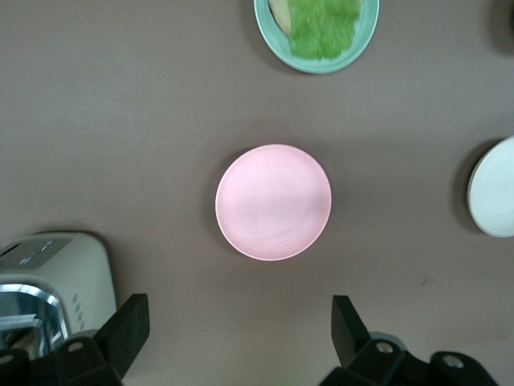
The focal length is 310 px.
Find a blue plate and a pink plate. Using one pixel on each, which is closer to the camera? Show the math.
Blue plate: pixel (277, 40), depth ≈ 47.5 cm
Pink plate: pixel (274, 197), depth ≈ 53.9 cm
Comparison: 47.5 < 53.9
Answer: blue plate
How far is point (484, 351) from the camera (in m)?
0.708
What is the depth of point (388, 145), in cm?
56.0
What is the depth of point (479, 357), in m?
0.709
